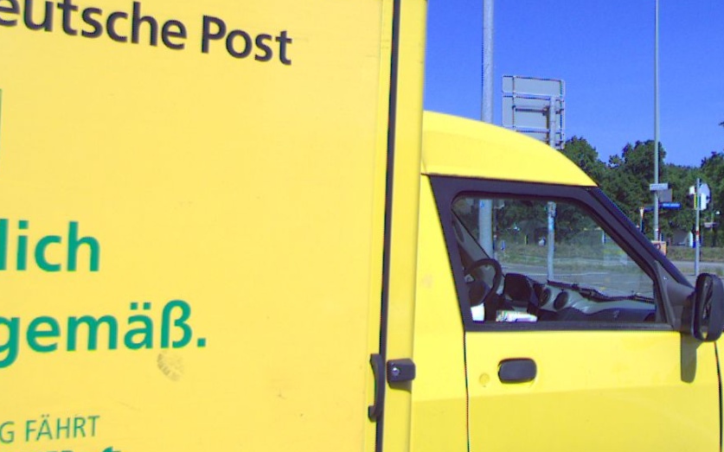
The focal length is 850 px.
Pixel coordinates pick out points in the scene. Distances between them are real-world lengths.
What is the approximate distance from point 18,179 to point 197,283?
1.58 feet

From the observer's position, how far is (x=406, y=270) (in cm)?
262

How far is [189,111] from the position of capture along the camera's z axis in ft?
7.25

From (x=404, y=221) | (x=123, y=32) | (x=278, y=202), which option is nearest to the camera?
(x=123, y=32)

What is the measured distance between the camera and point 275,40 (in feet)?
7.46

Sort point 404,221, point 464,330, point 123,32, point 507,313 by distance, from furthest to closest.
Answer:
point 464,330 → point 507,313 → point 404,221 → point 123,32

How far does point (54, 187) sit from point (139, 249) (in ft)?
0.81

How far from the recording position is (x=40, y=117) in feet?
6.79

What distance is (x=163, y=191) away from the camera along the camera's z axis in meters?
2.19

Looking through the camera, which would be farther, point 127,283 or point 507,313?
point 507,313

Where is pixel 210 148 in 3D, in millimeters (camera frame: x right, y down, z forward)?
(-393, -194, 2235)

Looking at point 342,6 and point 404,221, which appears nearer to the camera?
point 342,6

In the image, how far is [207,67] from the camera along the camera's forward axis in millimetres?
2228

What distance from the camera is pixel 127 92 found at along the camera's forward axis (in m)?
2.11

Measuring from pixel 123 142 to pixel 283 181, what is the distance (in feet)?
1.41

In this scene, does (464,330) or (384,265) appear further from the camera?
(464,330)

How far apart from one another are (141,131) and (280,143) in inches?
14.4

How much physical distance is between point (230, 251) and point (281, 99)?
16.2 inches

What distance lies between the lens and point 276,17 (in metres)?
2.28

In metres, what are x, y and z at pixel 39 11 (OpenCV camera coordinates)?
(-0.75, -0.48, 2.01)

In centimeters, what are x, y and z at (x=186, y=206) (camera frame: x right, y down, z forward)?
(-45, -5, 219)

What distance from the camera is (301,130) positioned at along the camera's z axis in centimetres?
234

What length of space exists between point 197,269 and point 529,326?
1.94 m
